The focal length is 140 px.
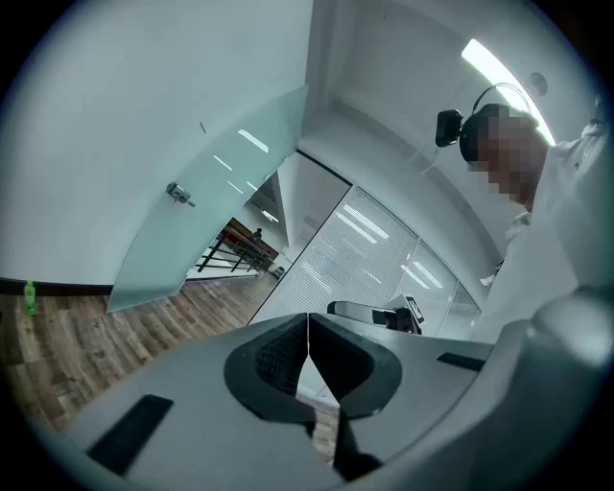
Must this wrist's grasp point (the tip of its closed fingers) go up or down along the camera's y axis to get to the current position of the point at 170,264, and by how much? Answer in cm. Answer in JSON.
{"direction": "down", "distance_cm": 12.1}

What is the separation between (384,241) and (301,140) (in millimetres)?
1642

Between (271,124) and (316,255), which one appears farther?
(316,255)

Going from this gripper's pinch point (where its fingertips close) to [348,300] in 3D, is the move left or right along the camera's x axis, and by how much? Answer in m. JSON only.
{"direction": "right", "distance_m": 0.450}

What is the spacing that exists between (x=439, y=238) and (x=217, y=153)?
2.701 m

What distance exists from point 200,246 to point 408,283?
237.7 centimetres

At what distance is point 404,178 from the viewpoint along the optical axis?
169.6 centimetres

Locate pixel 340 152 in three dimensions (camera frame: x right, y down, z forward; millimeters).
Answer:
(445, -1174, 1657)

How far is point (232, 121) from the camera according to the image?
2.271ft

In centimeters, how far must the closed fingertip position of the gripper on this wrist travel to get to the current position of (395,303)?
18.1

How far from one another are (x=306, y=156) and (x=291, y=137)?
33.1 cm

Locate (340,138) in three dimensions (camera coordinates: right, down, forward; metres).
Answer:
(0.471, -1.438, 1.688)

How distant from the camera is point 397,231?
1619 mm

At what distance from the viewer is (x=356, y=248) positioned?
61.06 inches

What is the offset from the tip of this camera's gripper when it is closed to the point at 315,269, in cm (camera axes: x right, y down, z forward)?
(9.2, 21.1, 135.5)

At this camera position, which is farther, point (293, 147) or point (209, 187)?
point (293, 147)

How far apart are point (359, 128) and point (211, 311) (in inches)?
129.31

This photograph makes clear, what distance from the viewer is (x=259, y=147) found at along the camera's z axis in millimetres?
1104

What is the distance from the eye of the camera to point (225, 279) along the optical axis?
2.953 metres

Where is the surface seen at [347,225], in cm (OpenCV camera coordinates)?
(47.4, -20.6, 157.8)

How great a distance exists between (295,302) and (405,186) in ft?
6.692

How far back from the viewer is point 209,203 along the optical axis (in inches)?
41.30

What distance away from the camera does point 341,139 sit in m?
1.686

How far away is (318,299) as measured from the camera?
4.660 ft
